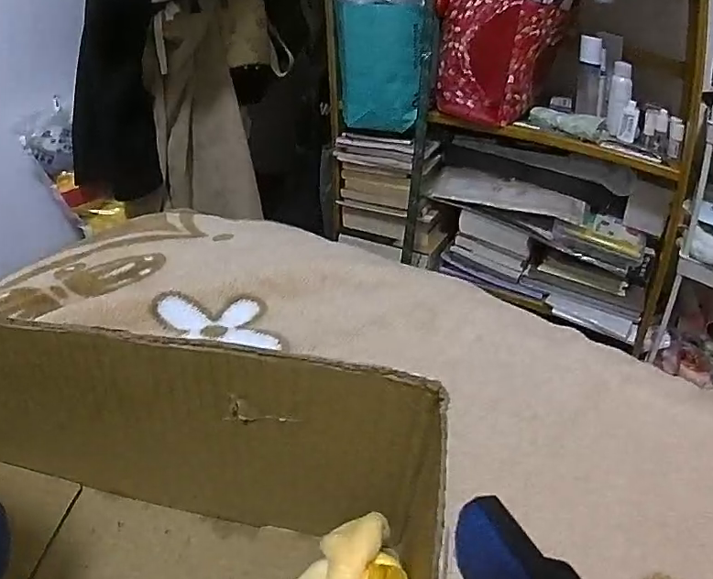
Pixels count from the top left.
A string stretched from the surface at 588,363 to the surface at 167,91 would measure 947 mm.
The additional distance from the camera to the surface at 19,2, beyond the surface at 352,254, is 434 mm.
Relative to the camera, the surface at 167,91 sits at a depth of 1035 mm.
Taking the surface at 588,363 as the reference, the surface at 474,267 is farther away by 709 mm.
Measured from the camera, the surface at 336,209 is 1176 mm away.
The surface at 22,9 has a depth from the camera of 975 mm.
